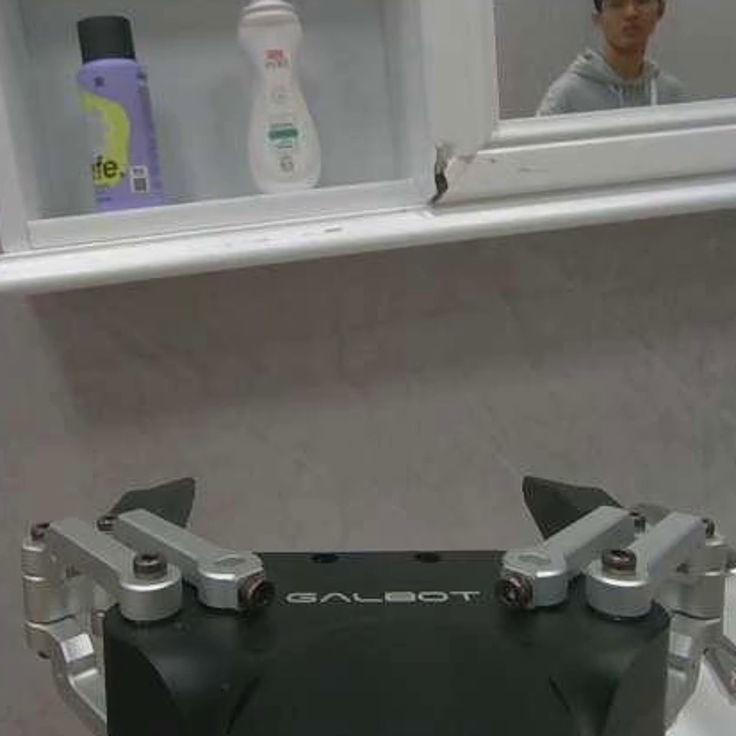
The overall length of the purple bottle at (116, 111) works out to 120mm.
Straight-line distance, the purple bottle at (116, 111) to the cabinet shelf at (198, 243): 99mm.
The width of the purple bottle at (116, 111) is 37mm.
